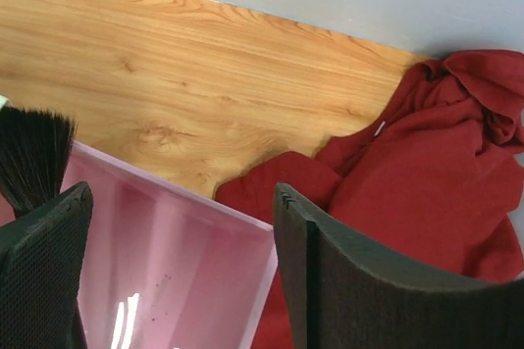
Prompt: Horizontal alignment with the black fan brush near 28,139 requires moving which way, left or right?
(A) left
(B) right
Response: A

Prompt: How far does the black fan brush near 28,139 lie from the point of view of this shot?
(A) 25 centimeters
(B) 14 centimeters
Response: B

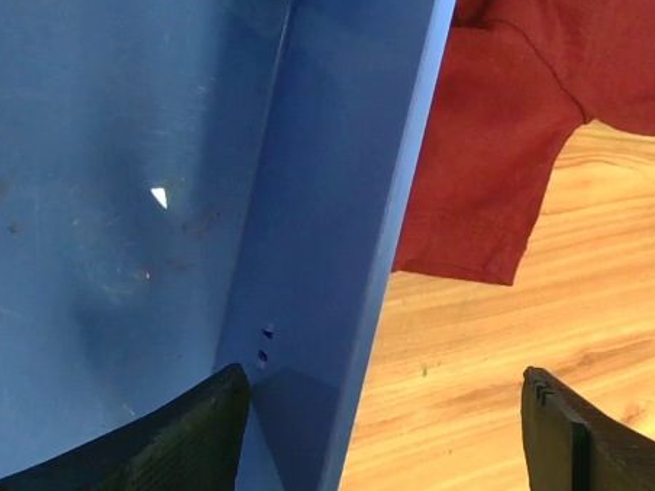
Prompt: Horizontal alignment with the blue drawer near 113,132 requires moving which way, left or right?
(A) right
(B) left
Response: B

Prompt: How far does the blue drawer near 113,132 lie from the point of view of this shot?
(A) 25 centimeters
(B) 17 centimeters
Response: B

